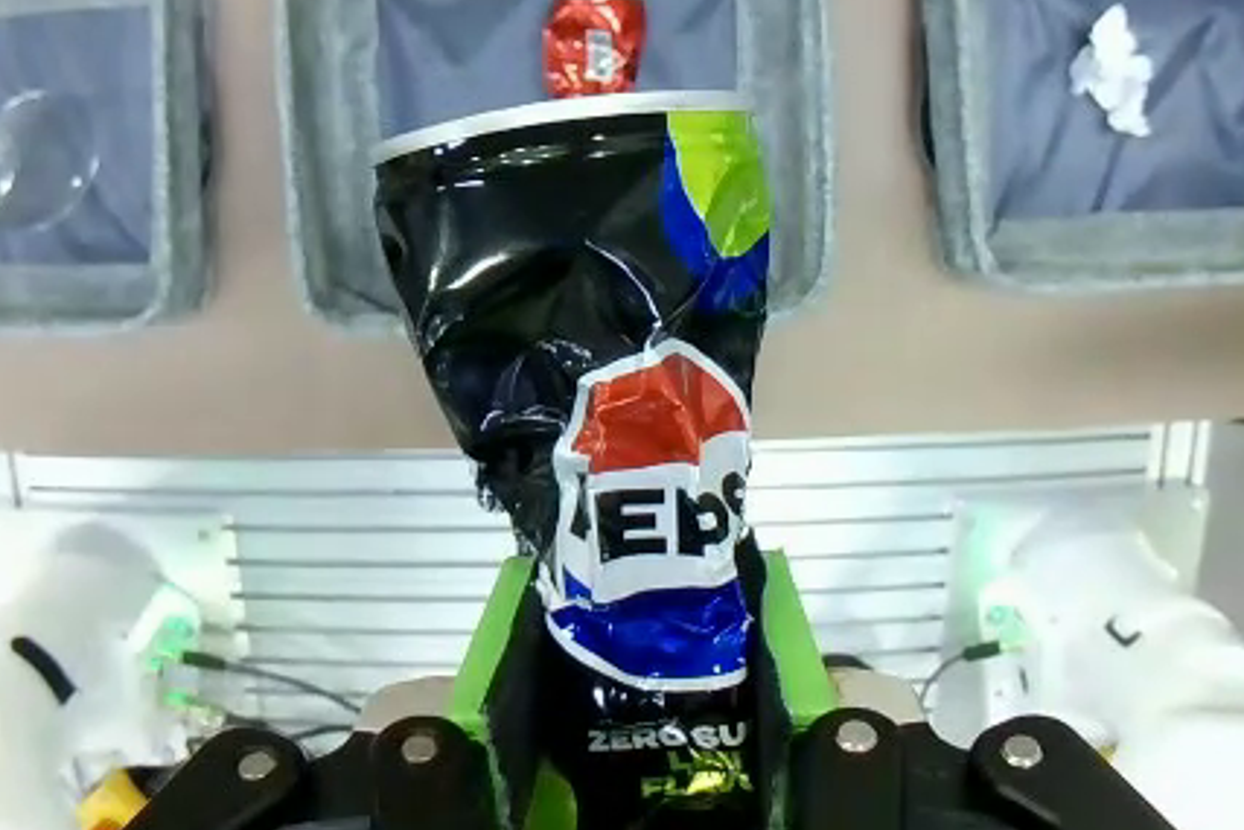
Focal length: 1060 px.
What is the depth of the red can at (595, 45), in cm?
58.5
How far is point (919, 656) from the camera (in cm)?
82.4
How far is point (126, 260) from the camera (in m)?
0.62
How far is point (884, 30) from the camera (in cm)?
59.2
